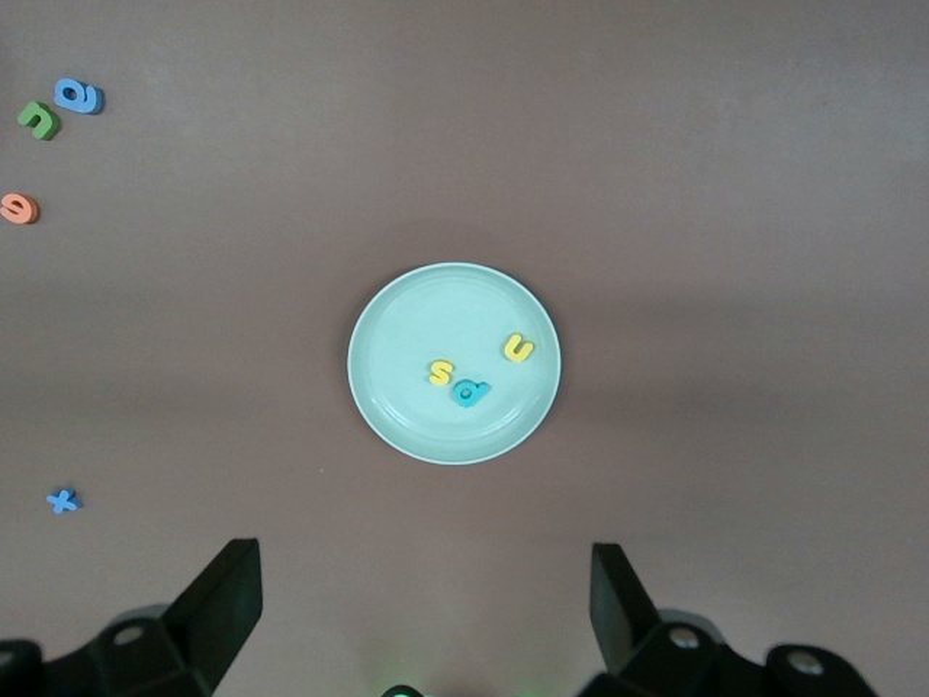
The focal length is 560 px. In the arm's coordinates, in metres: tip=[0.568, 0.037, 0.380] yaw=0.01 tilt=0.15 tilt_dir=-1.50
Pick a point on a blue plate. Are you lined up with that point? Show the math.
Blue plate: at (456, 312)
Going straight down, the gripper lands at: (448, 309)
Error right in the picture ~ 0.008 m
Error up in the picture ~ -0.003 m
Picture right, in the arm's axes = (cos(yaw), sin(yaw)) = (cos(0.01), sin(0.01)) = (1.000, 0.010)
Picture up, in the arm's axes = (-sin(yaw), cos(yaw)) = (-0.010, 1.000)
Move = error right * picture right + error up * picture up = 0.008 * (1.000, 0.010) + (-0.003) * (-0.010, 1.000) = (0.008, -0.003) m
Target = tip + move = (0.568, 0.037) + (0.008, -0.003) = (0.576, 0.034) m
Length of the move = sqrt(0.008**2 + (-0.003)**2) = 0.009 m
Lined up (within 0.02 m)? 0.009 < 0.02, so yes
